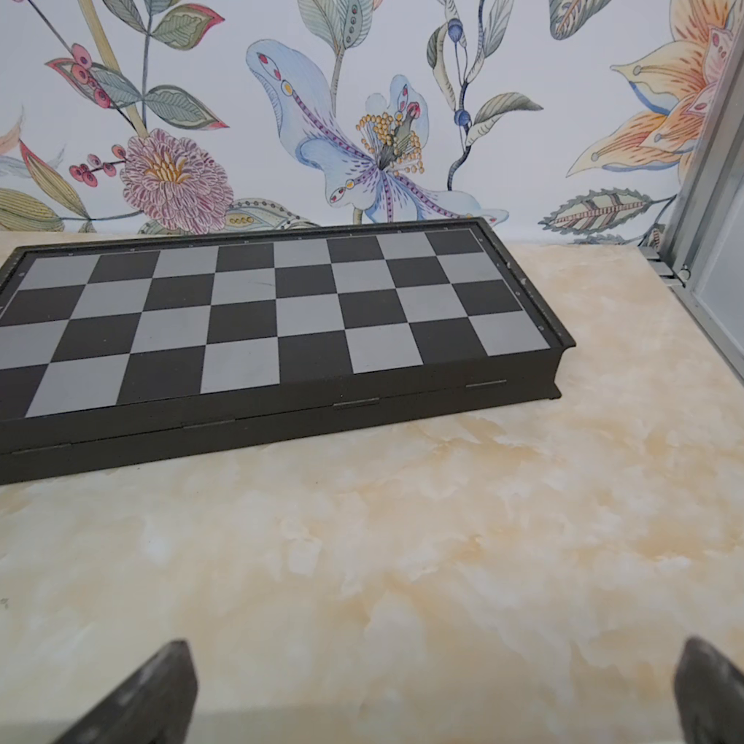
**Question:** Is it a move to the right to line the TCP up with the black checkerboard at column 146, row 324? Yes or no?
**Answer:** No.

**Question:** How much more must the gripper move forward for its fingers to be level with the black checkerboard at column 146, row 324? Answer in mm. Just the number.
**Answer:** 188

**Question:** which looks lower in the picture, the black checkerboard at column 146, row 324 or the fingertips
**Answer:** The fingertips.

